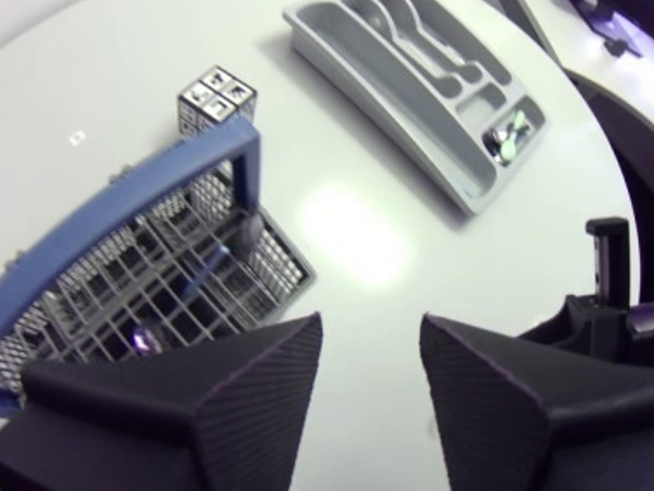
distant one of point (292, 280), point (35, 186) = Point (35, 186).
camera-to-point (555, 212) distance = 0.510 metres.
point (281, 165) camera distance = 0.421 metres.
